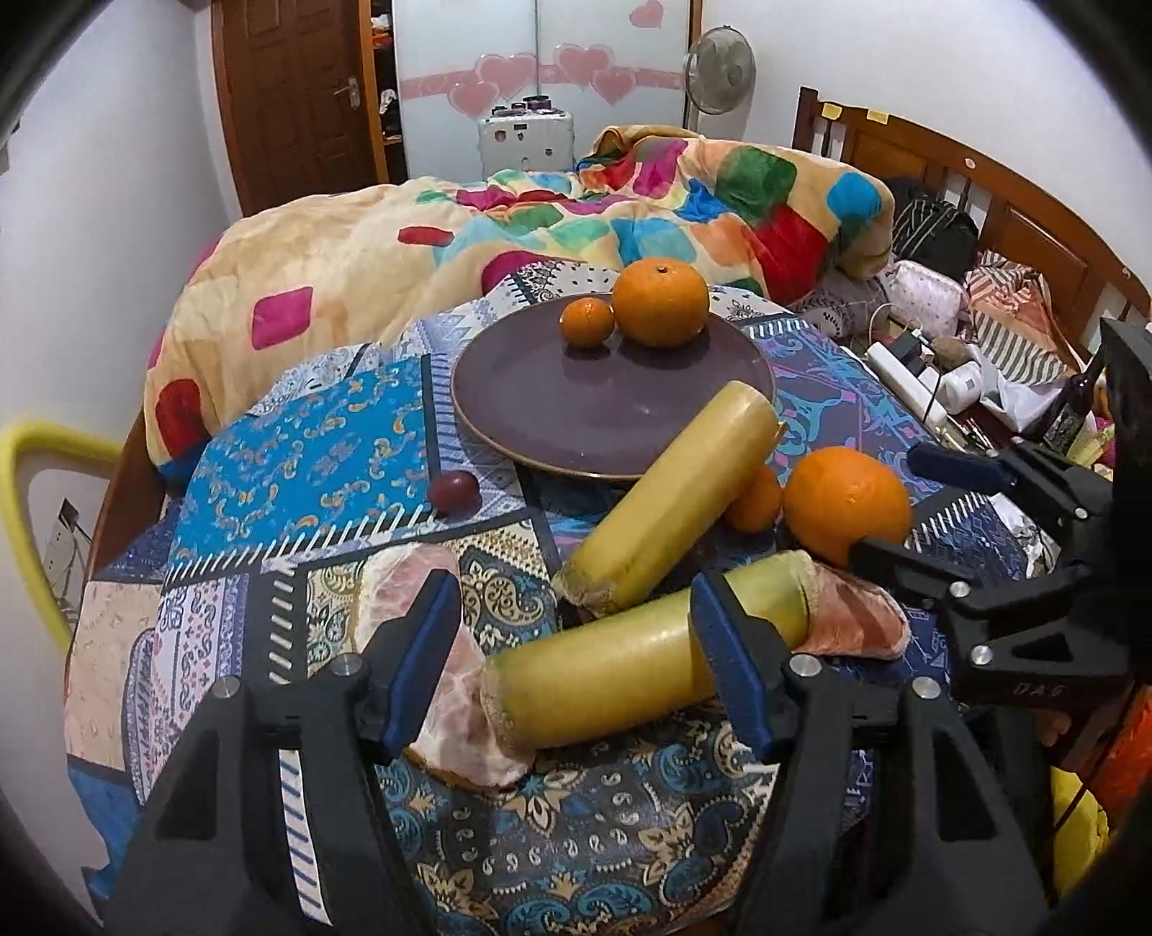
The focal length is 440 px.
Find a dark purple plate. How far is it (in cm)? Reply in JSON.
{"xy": [548, 404], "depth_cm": 25.8}
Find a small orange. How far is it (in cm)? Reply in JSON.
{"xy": [587, 322], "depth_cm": 28.1}
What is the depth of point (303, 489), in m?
0.223
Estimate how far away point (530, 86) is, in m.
1.403
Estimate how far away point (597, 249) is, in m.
0.526
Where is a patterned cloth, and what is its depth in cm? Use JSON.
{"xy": [303, 447], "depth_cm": 24.6}
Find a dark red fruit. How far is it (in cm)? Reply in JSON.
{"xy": [454, 492], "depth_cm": 20.6}
